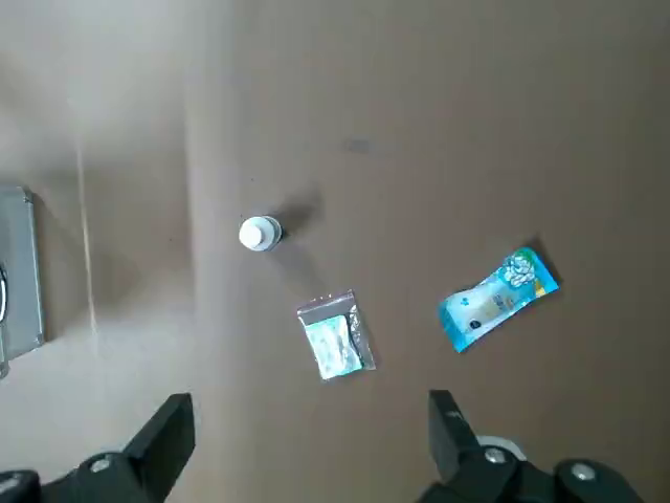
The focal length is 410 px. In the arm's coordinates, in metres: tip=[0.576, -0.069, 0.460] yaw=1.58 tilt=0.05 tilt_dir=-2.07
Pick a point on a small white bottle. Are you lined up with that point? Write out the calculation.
Small white bottle: pixel (259, 231)
Where the gripper would land: (346, 262)
Offset right in the picture ≈ -0.109 m
Offset up in the picture ≈ 0.051 m
Picture right, in the arm's axes = (cos(yaw), sin(yaw)) = (cos(1.58), sin(1.58)) = (-0.009, 1.000)
Picture up, in the arm's axes = (-sin(yaw), cos(yaw)) = (-1.000, -0.009)
Move = offset right · picture right + offset up · picture up = -0.109 · (-0.009, 1.000) + 0.051 · (-1.000, -0.009) = (-0.050, -0.109) m
Goal = tip + move = (0.576, -0.069) + (-0.050, -0.109) = (0.526, -0.178) m
Distance to move = √((-0.050)² + (-0.109)²) = 0.120 m
Lined up (within 0.02 m)? 0.120 ≥ 0.02, so no
